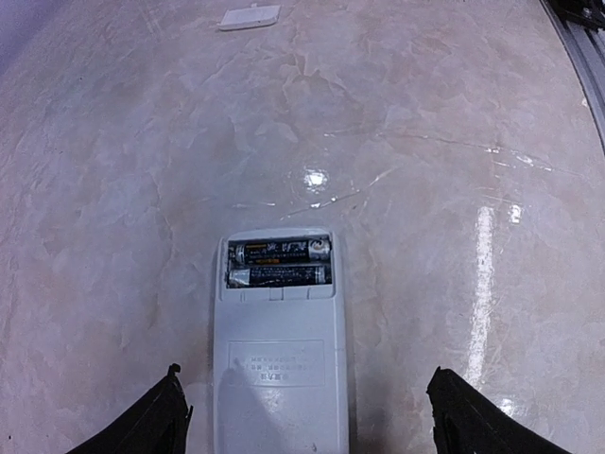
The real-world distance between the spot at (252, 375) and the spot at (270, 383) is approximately 0.8 cm.
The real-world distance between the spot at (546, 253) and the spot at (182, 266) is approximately 18.6 cm.
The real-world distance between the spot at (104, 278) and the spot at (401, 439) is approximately 17.2 cm.
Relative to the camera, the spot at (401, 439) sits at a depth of 11.7 cm.
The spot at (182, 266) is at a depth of 16.1 cm.
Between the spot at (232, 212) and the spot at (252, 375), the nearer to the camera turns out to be the spot at (252, 375).
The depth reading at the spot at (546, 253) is 13.8 cm.
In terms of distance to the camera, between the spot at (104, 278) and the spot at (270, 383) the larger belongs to the spot at (104, 278).
